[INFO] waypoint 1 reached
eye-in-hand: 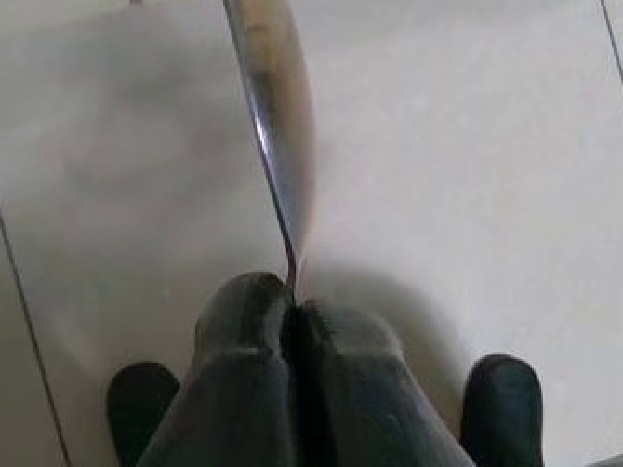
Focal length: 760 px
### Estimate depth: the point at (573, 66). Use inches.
Around 29 inches.

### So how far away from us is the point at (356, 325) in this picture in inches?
Around 3 inches.

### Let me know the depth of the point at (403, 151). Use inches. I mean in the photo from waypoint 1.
Around 28 inches.

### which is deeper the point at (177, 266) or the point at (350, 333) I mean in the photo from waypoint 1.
The point at (177, 266).

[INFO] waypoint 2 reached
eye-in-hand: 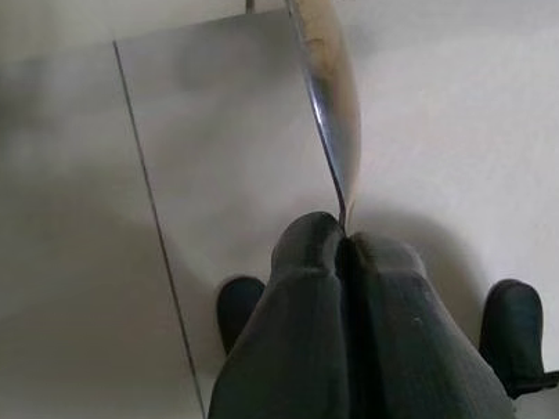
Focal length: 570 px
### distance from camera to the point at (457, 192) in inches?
Around 27 inches.

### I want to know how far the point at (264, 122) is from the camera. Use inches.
Around 26 inches.

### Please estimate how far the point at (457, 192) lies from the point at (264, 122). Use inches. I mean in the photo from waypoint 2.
Around 10 inches.

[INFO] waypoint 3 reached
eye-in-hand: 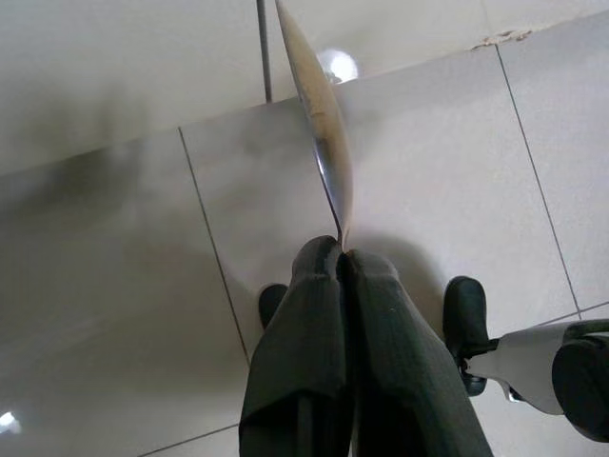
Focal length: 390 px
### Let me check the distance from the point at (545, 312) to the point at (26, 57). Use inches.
Around 32 inches.

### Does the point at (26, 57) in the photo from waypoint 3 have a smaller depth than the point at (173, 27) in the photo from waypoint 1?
Yes.

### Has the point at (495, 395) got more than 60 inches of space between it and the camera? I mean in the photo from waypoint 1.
No.

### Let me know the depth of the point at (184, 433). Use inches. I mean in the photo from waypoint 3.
Around 26 inches.

